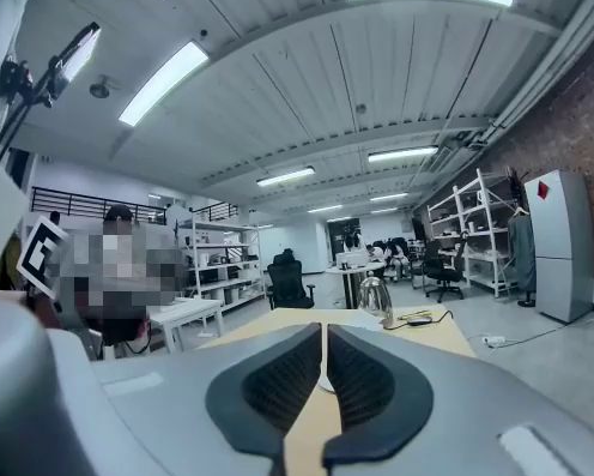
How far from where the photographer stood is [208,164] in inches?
122.93

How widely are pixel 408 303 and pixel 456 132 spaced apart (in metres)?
3.131

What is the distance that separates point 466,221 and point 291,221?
4.610 m

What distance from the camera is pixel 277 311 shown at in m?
1.129

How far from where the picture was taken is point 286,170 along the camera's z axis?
3.659m

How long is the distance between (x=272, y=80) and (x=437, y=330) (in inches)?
93.50

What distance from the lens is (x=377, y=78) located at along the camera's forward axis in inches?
56.56

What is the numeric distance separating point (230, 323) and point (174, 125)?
313.9 cm

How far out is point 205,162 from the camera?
303.6 cm

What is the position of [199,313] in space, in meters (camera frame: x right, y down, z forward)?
(-0.774, 0.582, 1.305)

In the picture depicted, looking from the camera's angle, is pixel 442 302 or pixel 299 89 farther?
pixel 442 302

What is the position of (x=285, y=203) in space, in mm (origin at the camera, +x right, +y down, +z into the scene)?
(-350, -1034, 5344)

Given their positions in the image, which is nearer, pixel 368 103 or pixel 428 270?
pixel 368 103

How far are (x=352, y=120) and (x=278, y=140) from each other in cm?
117.5

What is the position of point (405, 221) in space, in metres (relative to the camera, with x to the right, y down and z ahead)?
(3.279, -0.511, 4.837)

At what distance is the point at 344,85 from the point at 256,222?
462.5 cm

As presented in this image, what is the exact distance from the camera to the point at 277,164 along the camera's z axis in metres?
3.062

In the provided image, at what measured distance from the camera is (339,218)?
5243 mm

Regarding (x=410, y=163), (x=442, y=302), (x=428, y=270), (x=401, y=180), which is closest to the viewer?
(x=442, y=302)

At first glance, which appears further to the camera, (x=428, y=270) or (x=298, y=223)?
(x=298, y=223)

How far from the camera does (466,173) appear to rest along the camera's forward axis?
2.738 m

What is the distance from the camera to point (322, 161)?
3.379 m

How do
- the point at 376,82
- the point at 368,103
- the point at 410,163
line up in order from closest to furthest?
the point at 376,82, the point at 368,103, the point at 410,163
